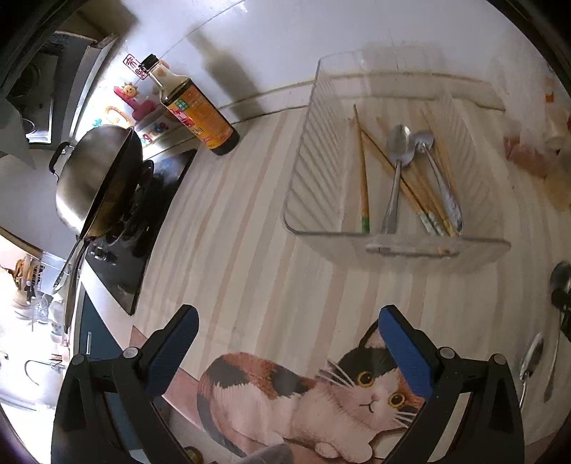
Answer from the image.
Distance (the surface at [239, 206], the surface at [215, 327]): 16.2 cm
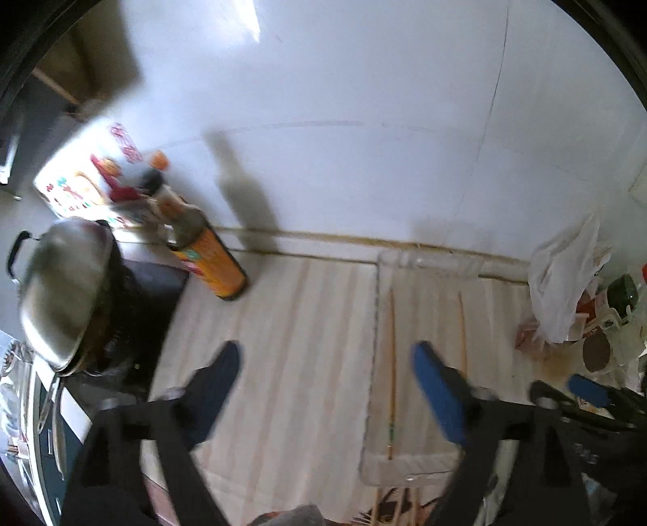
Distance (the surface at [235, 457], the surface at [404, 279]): 34.6 cm
